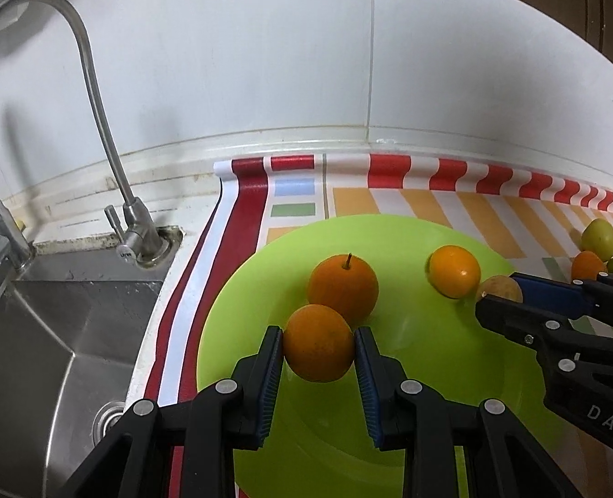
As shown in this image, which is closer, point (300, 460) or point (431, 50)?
point (300, 460)

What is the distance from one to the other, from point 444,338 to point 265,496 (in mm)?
131

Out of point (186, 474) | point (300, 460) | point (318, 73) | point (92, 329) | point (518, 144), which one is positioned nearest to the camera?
point (186, 474)

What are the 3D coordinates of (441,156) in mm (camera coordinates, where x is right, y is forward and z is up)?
(141, 262, 99)

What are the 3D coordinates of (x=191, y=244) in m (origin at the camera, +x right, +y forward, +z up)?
(-0.103, 0.237, 0.005)

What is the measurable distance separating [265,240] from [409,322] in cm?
13.0

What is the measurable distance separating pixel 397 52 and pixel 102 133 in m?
0.265

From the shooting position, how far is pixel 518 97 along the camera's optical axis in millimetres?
218

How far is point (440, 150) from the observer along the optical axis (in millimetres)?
270

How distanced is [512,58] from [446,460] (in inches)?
13.78

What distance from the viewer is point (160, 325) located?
16.8 cm

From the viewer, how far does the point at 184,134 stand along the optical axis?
267mm

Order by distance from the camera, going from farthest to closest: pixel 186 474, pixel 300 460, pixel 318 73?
pixel 318 73
pixel 300 460
pixel 186 474

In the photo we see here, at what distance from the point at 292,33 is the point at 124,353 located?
0.996ft

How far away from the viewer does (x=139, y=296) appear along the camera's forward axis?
21.6 cm

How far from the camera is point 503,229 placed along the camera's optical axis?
23.3 centimetres

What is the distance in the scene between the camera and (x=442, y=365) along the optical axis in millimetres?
137

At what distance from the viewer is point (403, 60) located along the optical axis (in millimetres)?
215

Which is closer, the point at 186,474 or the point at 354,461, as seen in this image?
the point at 186,474

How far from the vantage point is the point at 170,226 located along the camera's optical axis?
262 millimetres

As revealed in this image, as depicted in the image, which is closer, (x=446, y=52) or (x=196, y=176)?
(x=446, y=52)

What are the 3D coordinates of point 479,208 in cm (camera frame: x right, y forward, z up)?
(18.5, 25.9, 4.5)

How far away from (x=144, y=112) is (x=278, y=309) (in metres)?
0.258
